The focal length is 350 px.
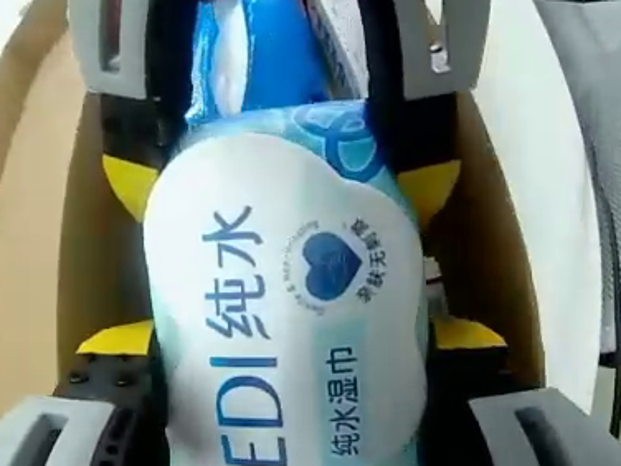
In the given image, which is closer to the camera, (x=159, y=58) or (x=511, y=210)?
(x=159, y=58)

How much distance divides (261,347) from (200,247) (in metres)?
0.031

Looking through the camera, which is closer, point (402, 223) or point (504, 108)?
point (402, 223)

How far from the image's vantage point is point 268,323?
0.281 feet

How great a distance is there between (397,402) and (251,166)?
74 millimetres

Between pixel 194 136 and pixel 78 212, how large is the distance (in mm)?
59

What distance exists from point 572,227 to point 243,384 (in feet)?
0.759

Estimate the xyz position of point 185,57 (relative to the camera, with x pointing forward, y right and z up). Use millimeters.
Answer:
(86, -35, 49)

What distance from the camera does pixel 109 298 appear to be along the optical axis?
127mm

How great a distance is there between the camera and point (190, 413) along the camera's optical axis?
8.2 centimetres

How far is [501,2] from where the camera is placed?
25.5 cm

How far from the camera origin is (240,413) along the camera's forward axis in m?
0.081

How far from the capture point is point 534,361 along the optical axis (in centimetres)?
9.3

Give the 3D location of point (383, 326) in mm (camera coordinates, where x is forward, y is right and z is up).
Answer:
(86, 19, -24)

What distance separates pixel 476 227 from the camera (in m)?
0.129

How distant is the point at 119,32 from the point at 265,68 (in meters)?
0.090

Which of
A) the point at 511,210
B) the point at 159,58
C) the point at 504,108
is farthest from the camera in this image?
the point at 504,108

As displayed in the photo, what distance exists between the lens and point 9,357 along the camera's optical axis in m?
0.140

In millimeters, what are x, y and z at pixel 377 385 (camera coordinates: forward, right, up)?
(83, 17, -40)

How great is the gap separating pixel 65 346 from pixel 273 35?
0.552 feet

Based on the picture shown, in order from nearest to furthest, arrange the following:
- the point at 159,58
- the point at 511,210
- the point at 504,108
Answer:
the point at 159,58 → the point at 511,210 → the point at 504,108

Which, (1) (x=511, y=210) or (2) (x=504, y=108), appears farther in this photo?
(2) (x=504, y=108)

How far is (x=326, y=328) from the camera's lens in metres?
0.085
